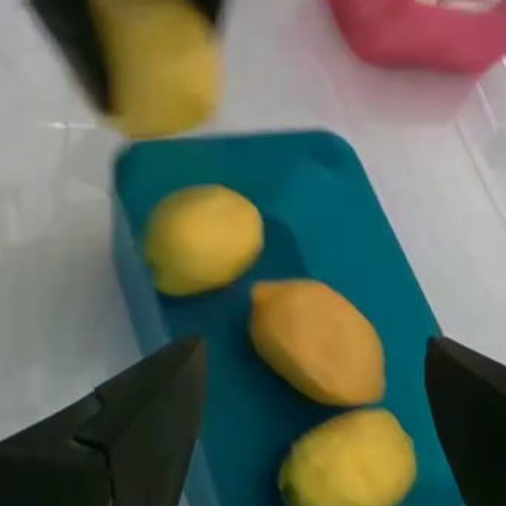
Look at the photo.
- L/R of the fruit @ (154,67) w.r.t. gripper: left
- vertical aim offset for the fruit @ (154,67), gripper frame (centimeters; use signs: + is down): -6.3
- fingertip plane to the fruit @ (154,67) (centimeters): 8.4
